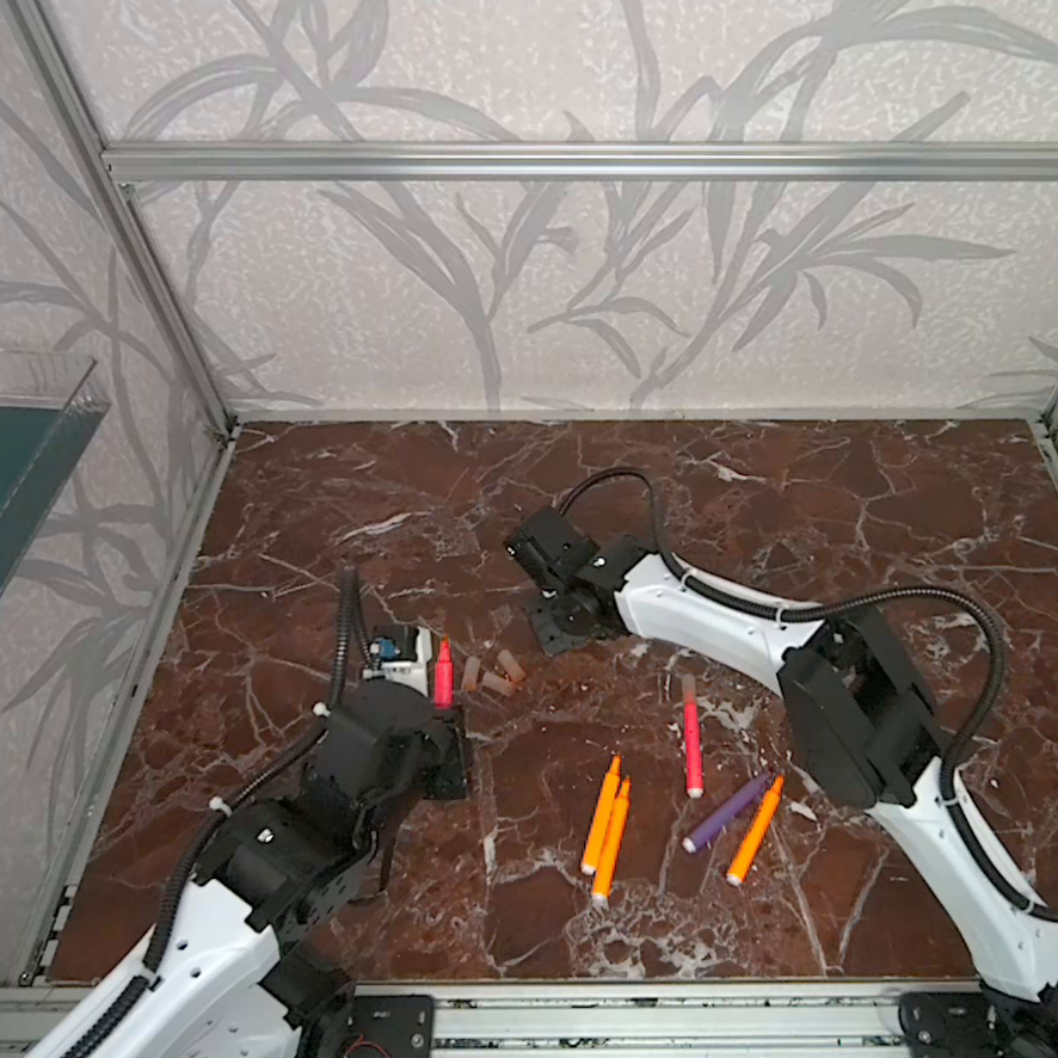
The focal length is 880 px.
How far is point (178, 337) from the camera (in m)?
1.125
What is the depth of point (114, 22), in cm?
86.5
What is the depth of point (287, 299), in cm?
112.8
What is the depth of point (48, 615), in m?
0.911
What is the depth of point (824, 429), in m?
1.233
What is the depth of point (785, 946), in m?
0.805
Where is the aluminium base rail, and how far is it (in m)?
(375, 1046), 0.745 m
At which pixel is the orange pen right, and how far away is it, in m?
(746, 853), 0.849 m
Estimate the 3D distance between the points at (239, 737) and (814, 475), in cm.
77.0
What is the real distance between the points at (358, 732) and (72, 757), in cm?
56.4
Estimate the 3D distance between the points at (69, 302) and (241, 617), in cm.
39.2
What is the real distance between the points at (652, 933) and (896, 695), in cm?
36.0
